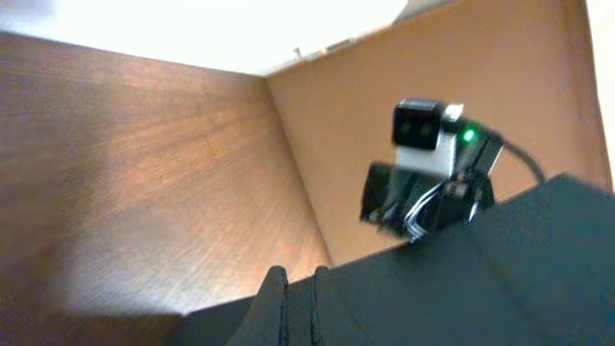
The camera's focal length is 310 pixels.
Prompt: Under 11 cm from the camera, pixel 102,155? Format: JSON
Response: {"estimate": false}

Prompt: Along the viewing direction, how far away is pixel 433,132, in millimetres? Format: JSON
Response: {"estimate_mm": 277}

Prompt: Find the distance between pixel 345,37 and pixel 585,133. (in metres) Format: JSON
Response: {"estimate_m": 0.587}

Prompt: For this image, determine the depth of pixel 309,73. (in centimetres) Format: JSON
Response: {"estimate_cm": 87.3}

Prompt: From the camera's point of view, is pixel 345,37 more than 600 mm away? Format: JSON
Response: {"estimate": true}

